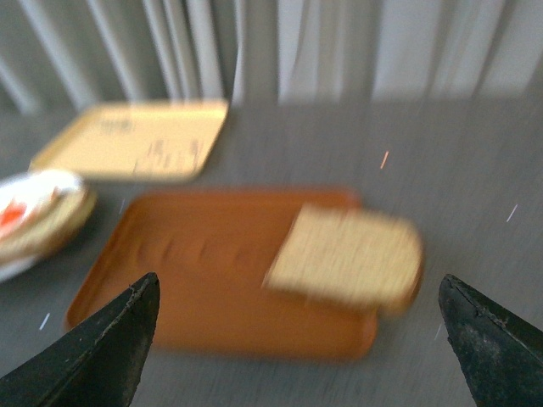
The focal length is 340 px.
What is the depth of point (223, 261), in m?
0.371
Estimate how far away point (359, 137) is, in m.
0.517
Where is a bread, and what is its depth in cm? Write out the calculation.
Pixel: (355, 259)
Edge pixels: (285, 241), (420, 274)
Apparent size = √((420 − 285)² + (274 − 241)²) = 139 px
Real size ≈ 13.3 cm
Distance from the camera = focal length × real size ÷ apparent size = 340 × 13.3 ÷ 139 = 32.5 cm
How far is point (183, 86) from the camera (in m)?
0.684
